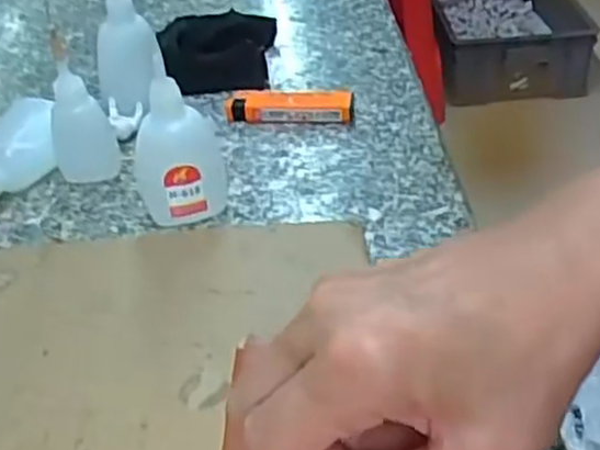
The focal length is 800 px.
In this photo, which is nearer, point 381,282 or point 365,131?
point 381,282

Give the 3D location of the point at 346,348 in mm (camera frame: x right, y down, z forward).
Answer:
(12, 33, 217)

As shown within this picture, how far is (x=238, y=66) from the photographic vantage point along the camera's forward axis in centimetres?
56.1

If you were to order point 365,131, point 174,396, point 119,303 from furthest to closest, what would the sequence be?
point 365,131, point 119,303, point 174,396

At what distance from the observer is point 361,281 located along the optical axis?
239mm

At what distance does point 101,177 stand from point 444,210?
0.201m

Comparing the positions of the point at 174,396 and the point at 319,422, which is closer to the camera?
the point at 319,422

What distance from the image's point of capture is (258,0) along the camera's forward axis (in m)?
0.673

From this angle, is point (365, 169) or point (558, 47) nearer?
point (365, 169)

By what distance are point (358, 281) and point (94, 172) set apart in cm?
27.8

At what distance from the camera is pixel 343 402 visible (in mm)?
218

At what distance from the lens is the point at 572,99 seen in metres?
1.994

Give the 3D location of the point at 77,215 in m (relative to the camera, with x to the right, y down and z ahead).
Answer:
(-0.122, -0.005, 0.451)

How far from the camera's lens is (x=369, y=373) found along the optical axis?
21.4cm

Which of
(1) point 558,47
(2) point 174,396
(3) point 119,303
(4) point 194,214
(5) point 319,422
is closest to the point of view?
(5) point 319,422

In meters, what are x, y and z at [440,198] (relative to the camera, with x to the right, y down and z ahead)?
(0.077, -0.015, 0.437)

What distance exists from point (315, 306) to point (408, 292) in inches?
1.11

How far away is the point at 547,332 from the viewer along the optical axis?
0.224 m

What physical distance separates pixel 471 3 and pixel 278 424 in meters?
2.184

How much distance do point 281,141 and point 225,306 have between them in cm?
14.9

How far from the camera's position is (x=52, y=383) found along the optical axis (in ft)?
1.146

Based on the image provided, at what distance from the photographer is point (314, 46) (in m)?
0.594

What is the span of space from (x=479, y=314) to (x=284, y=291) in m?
0.170
